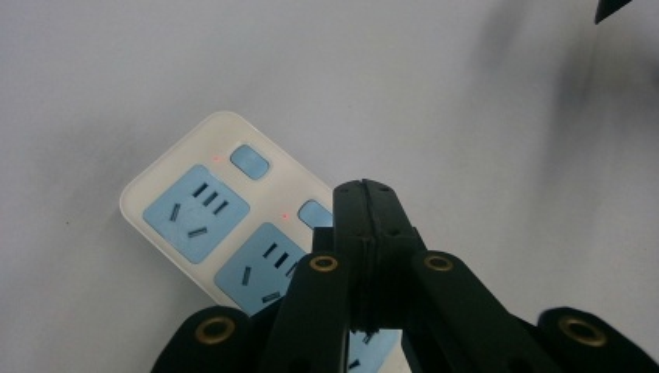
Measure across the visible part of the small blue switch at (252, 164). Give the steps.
Physical span ≈ 1.9 cm
Edge pixels: (236, 148), (263, 175)
Apparent span = √((263 − 236)² + (175 − 148)²) = 38 px
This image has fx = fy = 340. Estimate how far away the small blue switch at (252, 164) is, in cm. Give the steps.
Distance from the camera = focal length × physical span ÷ apparent span = 340 × 1.9 ÷ 38 = 17.0 cm
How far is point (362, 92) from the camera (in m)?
0.220
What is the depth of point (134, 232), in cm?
17.3
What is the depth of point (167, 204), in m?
0.151
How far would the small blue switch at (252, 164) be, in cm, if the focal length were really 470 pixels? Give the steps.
Distance from the camera = focal length × physical span ÷ apparent span = 470 × 1.9 ÷ 38 = 23.5 cm
